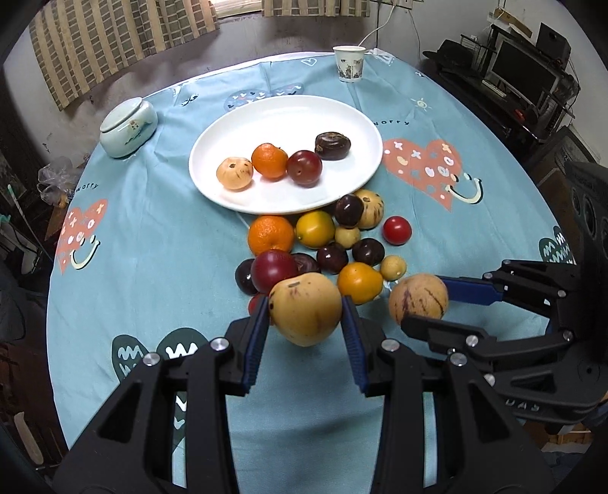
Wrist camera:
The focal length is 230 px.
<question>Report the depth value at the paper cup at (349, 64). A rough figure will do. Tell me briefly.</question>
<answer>Estimated at 15 inches.</answer>
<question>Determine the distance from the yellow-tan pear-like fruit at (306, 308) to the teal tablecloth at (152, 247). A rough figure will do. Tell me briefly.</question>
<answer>About 9 inches.</answer>
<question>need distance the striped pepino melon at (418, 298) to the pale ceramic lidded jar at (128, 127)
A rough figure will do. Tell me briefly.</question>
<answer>Estimated: 20 inches.</answer>
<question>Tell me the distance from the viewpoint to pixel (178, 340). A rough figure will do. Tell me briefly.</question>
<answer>Somewhere near 8 inches.</answer>
